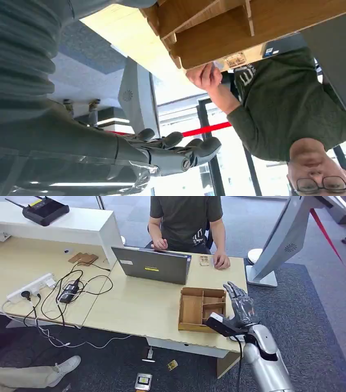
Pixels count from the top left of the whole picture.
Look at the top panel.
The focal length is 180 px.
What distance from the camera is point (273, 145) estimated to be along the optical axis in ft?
2.367

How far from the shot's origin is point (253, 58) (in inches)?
21.77

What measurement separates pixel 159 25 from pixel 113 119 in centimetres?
321.8

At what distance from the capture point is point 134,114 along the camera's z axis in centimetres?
132.6

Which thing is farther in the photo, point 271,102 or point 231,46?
point 271,102

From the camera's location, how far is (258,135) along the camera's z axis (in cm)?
75.4

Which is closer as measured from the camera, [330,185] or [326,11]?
[326,11]

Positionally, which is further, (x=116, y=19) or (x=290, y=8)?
(x=116, y=19)

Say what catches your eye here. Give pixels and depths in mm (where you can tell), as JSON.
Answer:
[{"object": "tray", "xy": [212, 34], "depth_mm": 239}, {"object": "card", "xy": [236, 59]}]

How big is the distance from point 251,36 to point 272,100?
621mm

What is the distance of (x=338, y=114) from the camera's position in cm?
65.6

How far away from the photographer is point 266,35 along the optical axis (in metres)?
0.209

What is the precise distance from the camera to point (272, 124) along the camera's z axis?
2.378 ft

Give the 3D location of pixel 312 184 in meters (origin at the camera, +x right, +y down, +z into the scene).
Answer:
(0.449, 0.276, 0.564)

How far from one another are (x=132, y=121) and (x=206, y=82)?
0.935m

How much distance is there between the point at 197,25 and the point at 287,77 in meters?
0.654

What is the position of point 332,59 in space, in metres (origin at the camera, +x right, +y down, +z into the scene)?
(0.212, -0.052, 0.233)

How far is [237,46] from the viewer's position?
8.71 inches
